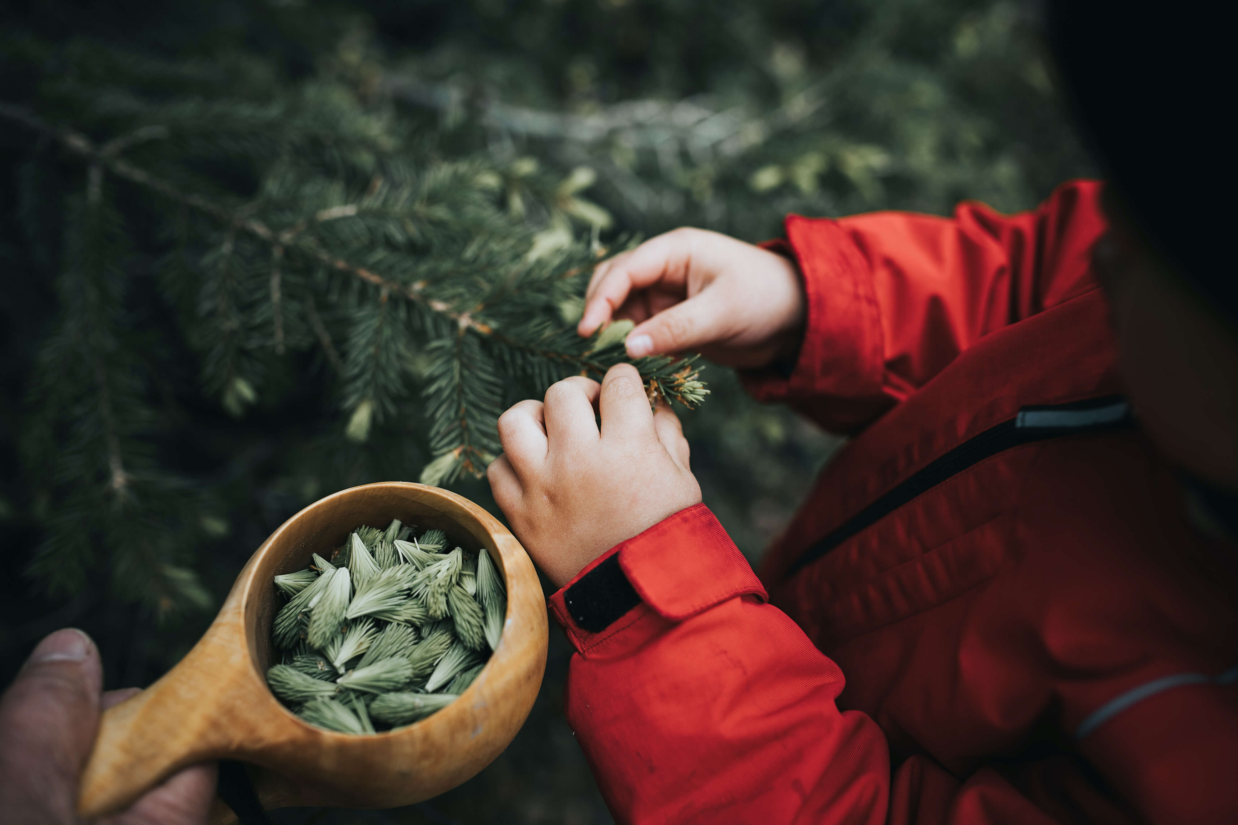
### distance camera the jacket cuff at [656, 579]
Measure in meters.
0.214

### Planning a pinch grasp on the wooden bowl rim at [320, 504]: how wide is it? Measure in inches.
3.4

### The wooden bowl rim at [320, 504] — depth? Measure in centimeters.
19.9

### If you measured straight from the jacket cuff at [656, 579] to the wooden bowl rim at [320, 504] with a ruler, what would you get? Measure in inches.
4.2

